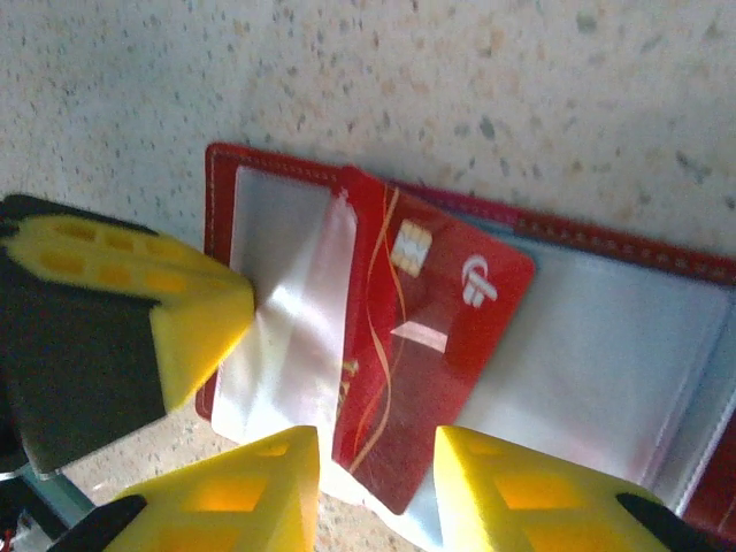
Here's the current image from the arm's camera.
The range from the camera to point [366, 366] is 4.9 in.
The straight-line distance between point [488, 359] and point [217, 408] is 4.5 in.
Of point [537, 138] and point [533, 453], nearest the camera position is point [533, 453].
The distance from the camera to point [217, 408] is 6.8 in.
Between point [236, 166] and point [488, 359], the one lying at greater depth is point [236, 166].
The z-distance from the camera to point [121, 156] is 7.0 in.
